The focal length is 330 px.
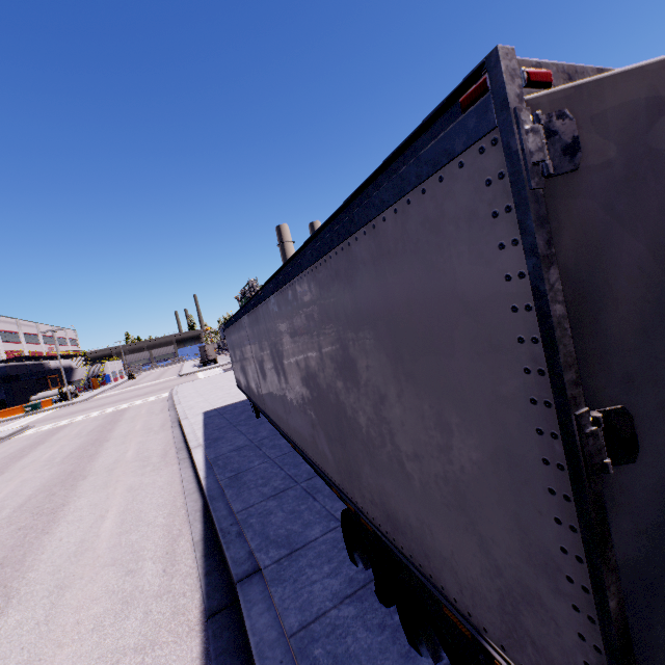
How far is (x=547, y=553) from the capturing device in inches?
54.0

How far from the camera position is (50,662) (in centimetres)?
397

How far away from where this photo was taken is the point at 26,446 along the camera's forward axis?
63.4 ft

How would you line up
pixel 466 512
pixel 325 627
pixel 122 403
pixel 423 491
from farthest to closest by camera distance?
pixel 122 403 > pixel 325 627 > pixel 423 491 > pixel 466 512

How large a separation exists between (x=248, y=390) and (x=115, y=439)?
370 inches

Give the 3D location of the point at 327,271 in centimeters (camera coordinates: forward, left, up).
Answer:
(278, 4, 51)

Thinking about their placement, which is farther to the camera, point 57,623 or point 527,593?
point 57,623

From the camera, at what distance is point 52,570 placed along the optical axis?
19.3 ft

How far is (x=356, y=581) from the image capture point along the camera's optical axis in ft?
12.4

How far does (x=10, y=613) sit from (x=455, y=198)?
8.05 metres

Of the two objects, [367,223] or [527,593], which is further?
[367,223]

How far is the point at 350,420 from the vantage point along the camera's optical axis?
3.08 meters

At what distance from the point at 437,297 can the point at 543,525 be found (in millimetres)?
1051

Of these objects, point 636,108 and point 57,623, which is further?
point 57,623

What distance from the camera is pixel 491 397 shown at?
1.45m

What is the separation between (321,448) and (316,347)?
59.3 inches

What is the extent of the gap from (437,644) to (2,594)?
23.4 ft

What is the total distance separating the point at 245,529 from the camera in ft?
17.5

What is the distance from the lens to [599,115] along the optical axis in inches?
44.1

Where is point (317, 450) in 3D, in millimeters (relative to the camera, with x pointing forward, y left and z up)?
(4457, 202, -1581)

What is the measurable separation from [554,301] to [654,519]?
2.85 ft

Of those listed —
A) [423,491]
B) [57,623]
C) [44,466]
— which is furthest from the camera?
[44,466]

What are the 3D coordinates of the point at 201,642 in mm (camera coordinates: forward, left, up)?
(3771, 1491, -3518)
